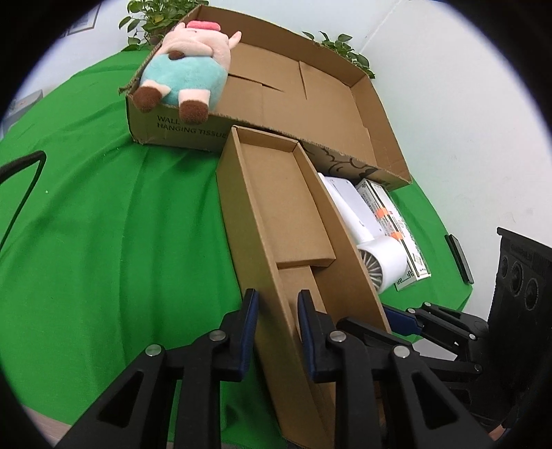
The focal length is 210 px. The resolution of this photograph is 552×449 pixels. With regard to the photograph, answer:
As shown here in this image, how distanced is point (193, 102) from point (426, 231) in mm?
531

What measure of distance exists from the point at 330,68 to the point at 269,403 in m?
0.635

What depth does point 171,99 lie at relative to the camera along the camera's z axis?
0.145 m

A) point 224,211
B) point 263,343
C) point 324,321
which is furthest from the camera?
point 224,211

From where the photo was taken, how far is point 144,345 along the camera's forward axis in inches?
4.24

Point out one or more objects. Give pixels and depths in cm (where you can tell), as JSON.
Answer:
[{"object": "large open cardboard tray", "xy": [379, 137], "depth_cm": 39.7}, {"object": "green-and-white carton", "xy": [400, 221], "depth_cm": 28.8}, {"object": "black phone", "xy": [459, 254], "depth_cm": 46.2}, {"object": "white hair dryer", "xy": [379, 255], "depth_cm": 18.1}, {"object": "pink pig plush", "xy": [186, 65]}, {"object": "long narrow open cardboard box", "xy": [276, 214], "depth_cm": 17.0}]

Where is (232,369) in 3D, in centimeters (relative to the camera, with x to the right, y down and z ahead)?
(-1.5, 4.4, 6.1)

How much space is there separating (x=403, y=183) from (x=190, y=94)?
0.369 meters

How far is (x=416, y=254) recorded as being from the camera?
25.9 cm

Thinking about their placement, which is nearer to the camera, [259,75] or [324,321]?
[324,321]

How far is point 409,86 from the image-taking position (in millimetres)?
638

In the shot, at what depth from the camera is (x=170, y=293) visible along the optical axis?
0.444 ft

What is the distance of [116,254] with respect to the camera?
0.414 feet

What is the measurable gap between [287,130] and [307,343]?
1.005 ft

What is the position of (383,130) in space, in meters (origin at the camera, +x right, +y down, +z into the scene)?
(0.236, -0.243, 0.388)

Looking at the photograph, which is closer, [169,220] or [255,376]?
[255,376]

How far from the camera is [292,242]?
0.159m

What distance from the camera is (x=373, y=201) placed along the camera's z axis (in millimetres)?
296
